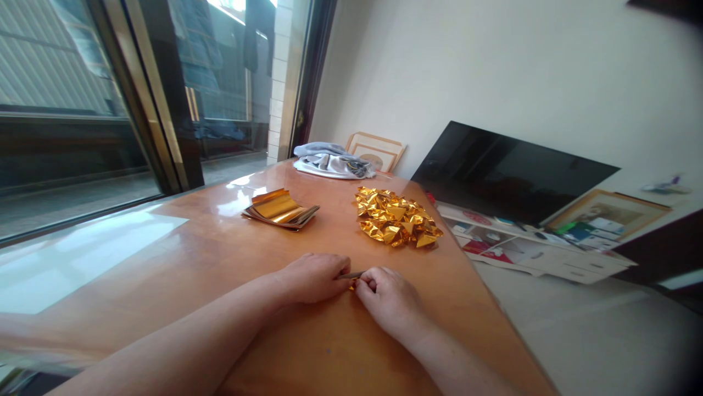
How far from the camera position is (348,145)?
1557 mm

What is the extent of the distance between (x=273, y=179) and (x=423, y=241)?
155.4cm

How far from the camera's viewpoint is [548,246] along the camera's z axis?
1646mm

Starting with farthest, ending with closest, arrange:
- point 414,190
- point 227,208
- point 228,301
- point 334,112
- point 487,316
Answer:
1. point 334,112
2. point 414,190
3. point 227,208
4. point 487,316
5. point 228,301

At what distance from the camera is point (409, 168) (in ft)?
4.809

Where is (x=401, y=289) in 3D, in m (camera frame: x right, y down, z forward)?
(0.072, 0.171, 0.263)

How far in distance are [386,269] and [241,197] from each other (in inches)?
18.48

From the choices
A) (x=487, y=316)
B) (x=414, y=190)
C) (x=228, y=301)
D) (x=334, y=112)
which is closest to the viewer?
(x=228, y=301)

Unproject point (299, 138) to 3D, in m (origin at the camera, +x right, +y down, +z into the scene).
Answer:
(-0.404, -0.649, 1.328)

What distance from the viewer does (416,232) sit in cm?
50.7

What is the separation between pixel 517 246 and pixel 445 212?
94.8 centimetres

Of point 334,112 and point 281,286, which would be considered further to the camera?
point 334,112

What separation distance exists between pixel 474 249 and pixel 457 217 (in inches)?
24.73

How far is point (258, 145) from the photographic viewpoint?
5.933 feet

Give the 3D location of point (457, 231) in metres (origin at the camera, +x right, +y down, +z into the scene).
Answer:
(0.915, 0.334, 1.537)

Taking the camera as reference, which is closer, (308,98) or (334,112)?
(308,98)

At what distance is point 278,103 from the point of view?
1199 mm

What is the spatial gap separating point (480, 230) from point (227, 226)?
2253 mm

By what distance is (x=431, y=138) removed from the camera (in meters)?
1.293

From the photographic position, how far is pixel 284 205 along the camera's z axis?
457 mm

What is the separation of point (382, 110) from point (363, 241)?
1.430 metres

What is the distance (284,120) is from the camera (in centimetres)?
124.7
